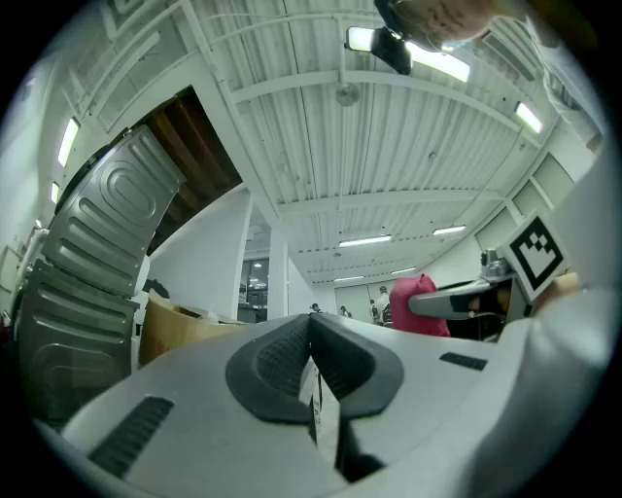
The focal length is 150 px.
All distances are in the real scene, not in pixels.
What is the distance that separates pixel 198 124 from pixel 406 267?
7.065m

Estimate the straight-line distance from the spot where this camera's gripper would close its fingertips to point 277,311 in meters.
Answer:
2.046

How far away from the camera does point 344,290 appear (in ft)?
18.052

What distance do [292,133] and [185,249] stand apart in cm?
193.7

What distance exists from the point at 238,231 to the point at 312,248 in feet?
8.423

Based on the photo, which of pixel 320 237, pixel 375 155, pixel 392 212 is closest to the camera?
pixel 375 155

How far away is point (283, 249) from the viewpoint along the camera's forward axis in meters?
2.367

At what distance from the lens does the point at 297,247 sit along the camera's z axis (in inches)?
150.99

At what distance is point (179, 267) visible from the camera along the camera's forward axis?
1.439 m

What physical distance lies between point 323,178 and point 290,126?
2.833ft

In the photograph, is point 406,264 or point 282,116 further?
point 406,264

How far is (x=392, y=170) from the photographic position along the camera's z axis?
1943 mm

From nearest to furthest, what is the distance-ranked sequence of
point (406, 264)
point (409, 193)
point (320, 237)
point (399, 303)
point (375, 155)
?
1. point (399, 303)
2. point (375, 155)
3. point (409, 193)
4. point (320, 237)
5. point (406, 264)

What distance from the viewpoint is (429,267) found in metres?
4.821

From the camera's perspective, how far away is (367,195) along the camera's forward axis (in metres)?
2.321

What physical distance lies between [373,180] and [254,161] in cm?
177.3

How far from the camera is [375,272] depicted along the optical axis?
5285 mm

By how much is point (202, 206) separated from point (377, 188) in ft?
8.732

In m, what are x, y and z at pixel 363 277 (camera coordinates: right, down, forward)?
(2.106, 1.281, 5.260)

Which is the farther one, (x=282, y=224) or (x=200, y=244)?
(x=282, y=224)

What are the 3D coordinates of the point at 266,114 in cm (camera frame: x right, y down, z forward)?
(-43.5, -136.2, 120.6)

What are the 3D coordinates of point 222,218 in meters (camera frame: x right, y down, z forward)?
(-1.107, -0.328, 1.709)

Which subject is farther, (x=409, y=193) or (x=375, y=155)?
(x=409, y=193)

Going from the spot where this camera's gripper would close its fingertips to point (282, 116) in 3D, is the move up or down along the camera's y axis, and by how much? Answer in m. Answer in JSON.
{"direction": "up", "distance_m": 1.405}

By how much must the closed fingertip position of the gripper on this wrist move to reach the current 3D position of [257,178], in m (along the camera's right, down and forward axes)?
(-0.627, -0.846, 1.523)

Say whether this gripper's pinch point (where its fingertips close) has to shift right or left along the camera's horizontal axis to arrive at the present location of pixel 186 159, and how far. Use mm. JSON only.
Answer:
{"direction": "left", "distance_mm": 1304}

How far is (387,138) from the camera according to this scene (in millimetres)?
1498
